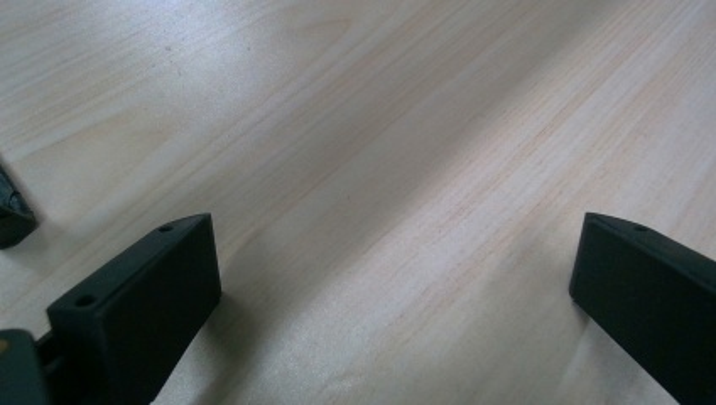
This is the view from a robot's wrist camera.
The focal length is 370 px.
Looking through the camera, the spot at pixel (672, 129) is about 127 millimetres away.
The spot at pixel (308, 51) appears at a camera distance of 140 millimetres.
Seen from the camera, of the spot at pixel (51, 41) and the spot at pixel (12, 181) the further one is the spot at pixel (51, 41).
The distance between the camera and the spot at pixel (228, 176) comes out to 113 millimetres.
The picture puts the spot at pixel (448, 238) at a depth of 105 millimetres.
